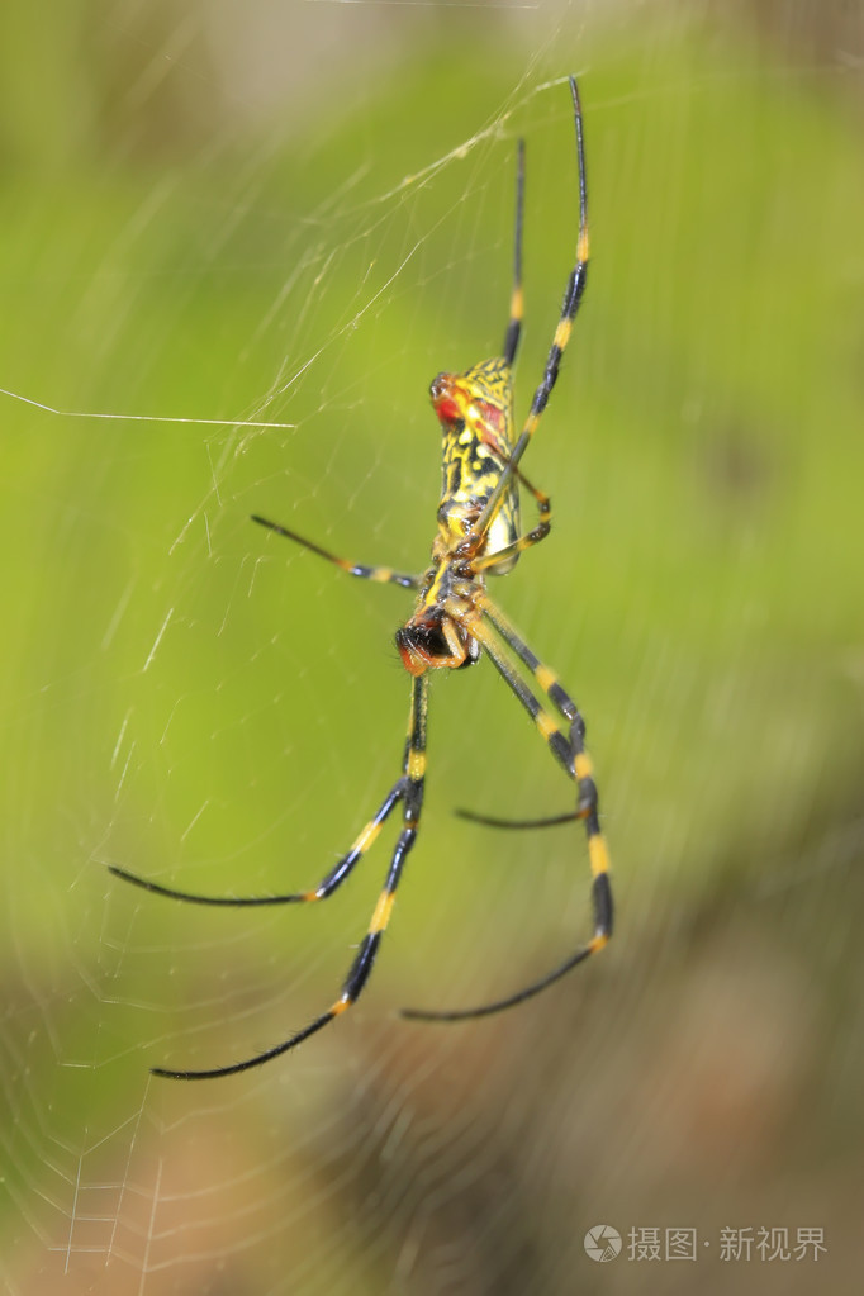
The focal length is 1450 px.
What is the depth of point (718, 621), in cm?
15.0
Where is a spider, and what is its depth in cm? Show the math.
Position in the image: (466, 636)
Endpoints: (404, 1010), (575, 85)
Span in the image = sqrt((575 - 404)^2 + (1010 - 85)^2) = 941 px
True span ≈ 7.5 cm
Depth = focal length * true span / span in the image = 1450 * 7.5 / 941 = 11.6 cm
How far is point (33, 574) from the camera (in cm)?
11.2
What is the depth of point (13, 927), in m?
0.12
